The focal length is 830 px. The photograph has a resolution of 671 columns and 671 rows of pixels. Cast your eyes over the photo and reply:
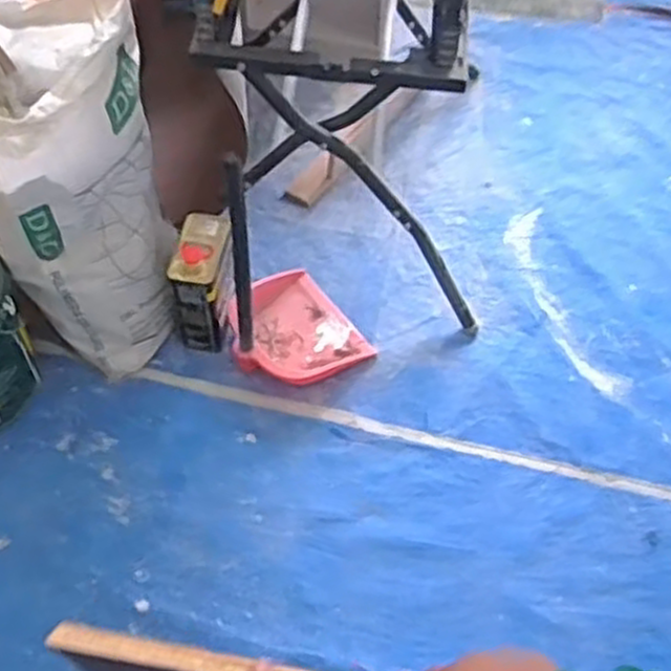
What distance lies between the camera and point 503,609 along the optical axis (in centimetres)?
145.9

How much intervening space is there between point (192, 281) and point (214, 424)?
0.966ft

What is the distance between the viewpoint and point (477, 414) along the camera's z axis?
1.680 metres

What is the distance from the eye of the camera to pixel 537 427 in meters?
1.659

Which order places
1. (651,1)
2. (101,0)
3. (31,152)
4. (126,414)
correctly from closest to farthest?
(31,152)
(101,0)
(126,414)
(651,1)

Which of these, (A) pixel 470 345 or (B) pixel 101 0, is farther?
(A) pixel 470 345

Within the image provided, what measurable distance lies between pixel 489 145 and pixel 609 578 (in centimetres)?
113.5

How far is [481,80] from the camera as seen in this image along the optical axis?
88.58 inches

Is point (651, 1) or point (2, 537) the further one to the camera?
point (651, 1)

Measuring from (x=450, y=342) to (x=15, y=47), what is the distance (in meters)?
1.020

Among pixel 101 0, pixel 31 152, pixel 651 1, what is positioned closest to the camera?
pixel 31 152

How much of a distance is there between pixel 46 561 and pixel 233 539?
0.338 meters

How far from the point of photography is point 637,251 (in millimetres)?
1927

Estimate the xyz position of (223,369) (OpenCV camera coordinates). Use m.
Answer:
(-0.231, 0.071, 1.708)

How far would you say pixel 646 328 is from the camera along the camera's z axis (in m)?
1.769

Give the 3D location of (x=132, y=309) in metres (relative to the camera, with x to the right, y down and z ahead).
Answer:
(-0.400, -0.051, 1.623)

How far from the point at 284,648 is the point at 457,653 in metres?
0.296

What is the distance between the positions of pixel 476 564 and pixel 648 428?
0.458 m

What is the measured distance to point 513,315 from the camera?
5.980ft

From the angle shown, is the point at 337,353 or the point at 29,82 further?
the point at 337,353

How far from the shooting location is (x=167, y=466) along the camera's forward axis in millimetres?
1599

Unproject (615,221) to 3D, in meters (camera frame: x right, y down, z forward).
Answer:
(0.668, -0.271, 1.995)

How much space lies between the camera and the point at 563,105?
7.158 feet
